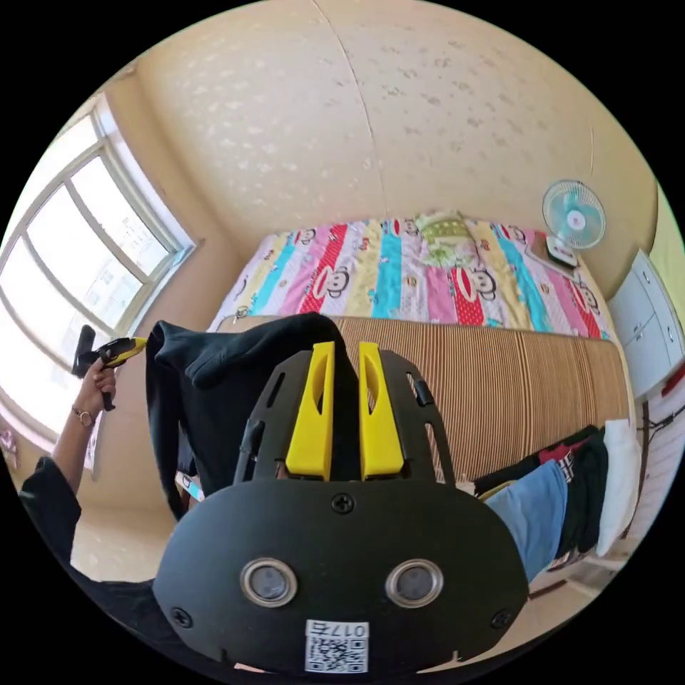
Measured from the camera, the closer of the spot at (359, 256) and the spot at (193, 489) is the spot at (193, 489).
Measured from the camera, the closer of the spot at (232, 323) and the spot at (464, 242) is the spot at (464, 242).
Measured from the camera, the closer of the spot at (469, 320) and the spot at (430, 293) is the spot at (469, 320).
The photo places the spot at (494, 230) at a depth of 81.1 cm.
